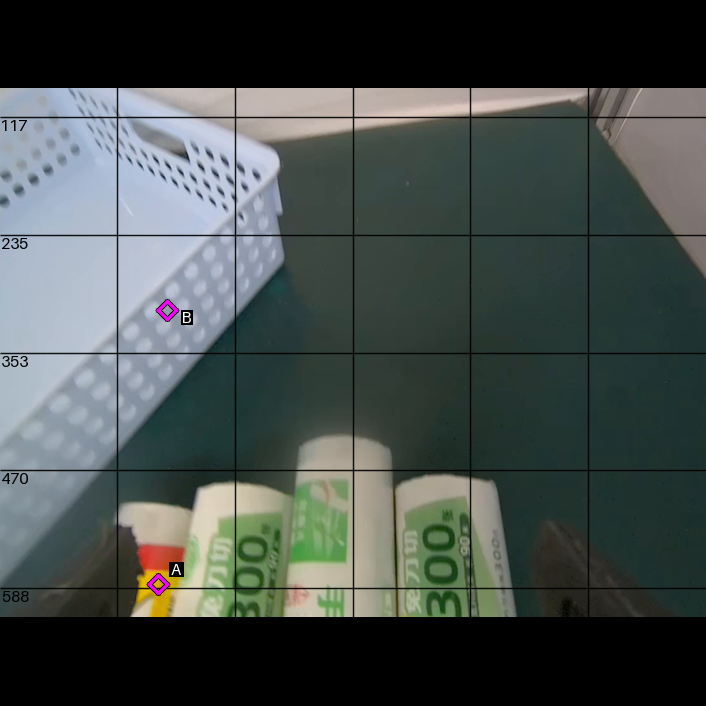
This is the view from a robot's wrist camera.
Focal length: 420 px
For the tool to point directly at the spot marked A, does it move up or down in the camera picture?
down
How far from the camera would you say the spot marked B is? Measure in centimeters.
23.7 centimetres
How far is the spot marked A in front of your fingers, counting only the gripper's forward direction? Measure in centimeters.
5.2 centimetres
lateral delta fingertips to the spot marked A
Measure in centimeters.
7.2 centimetres left
